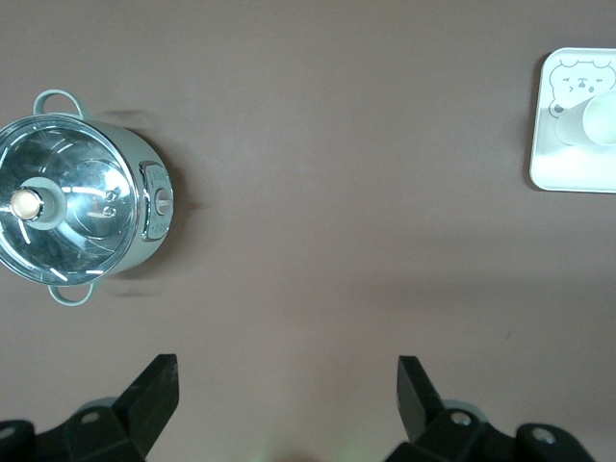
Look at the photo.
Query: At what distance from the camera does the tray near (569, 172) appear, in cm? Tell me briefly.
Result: Roughly 60.6 centimetres from the viewpoint.
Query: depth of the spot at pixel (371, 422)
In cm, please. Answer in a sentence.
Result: It's roughly 68.3 centimetres from the lens.
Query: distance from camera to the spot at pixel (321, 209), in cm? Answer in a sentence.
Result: The depth is 63.6 centimetres.
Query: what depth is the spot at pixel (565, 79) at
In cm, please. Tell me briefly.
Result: Around 58.9 centimetres.
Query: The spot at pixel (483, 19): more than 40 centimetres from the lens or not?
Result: Yep
